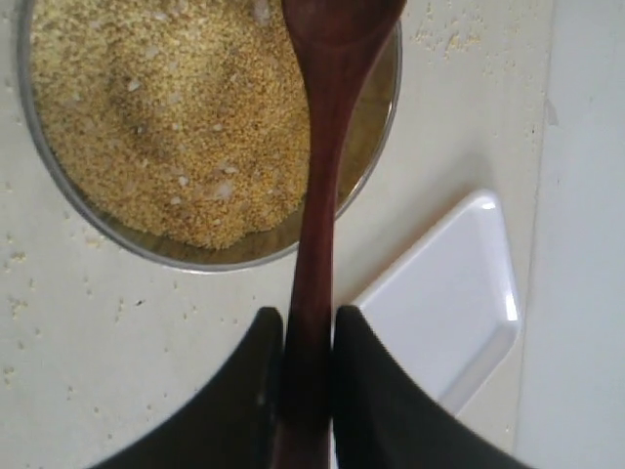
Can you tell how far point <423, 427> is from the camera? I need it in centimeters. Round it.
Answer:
Point <423, 427> is at a depth of 7 centimeters.
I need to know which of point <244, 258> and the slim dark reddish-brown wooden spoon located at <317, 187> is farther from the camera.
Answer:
In terms of distance to the camera, between point <244, 258> and the slim dark reddish-brown wooden spoon located at <317, 187> the larger belongs to point <244, 258>.
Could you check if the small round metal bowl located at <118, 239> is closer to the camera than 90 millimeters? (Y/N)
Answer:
N.
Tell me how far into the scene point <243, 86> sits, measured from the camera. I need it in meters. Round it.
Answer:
The camera is separated from point <243, 86> by 0.19 meters.
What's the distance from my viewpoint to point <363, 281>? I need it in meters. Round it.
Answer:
From the lens, point <363, 281> is about 0.32 meters away.
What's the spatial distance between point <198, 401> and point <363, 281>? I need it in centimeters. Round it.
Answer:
The actual distance between point <198, 401> and point <363, 281> is close to 25 centimeters.
